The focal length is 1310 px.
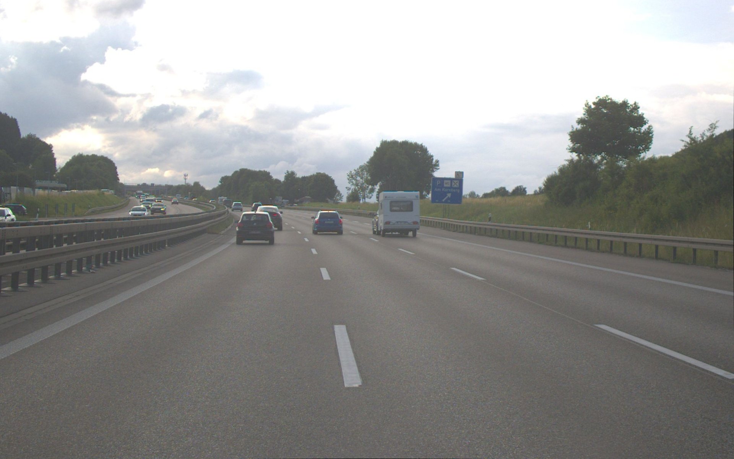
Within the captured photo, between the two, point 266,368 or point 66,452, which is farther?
point 266,368

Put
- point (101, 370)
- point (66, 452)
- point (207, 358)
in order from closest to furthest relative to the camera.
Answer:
point (66, 452), point (101, 370), point (207, 358)

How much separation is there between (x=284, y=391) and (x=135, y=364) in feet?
8.05

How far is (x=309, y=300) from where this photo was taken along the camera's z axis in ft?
71.1

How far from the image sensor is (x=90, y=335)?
1555 cm

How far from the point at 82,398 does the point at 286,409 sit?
1730mm

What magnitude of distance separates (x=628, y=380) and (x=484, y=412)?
2.42 metres

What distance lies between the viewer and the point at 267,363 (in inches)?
505

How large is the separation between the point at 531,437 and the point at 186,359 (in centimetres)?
529

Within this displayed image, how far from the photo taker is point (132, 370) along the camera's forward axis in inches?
484

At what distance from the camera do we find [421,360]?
43.5ft

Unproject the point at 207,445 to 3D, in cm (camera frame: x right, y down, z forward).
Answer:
(-101, 142, 846)

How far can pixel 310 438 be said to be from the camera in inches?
340

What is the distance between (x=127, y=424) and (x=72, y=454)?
1.06 metres

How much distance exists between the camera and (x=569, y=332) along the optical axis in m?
16.3

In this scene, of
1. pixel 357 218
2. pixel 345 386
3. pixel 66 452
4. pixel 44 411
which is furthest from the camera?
pixel 357 218

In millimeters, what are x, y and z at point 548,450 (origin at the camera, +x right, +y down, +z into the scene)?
(1169, 1419, 8321)

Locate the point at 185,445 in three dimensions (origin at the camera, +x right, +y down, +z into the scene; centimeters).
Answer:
(-115, 141, 843)

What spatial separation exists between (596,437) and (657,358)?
4.86 meters

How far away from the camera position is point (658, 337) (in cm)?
1553

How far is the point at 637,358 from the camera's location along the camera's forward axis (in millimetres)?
13472

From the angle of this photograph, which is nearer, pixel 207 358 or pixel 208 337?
pixel 207 358

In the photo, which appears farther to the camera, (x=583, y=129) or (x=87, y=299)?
(x=583, y=129)
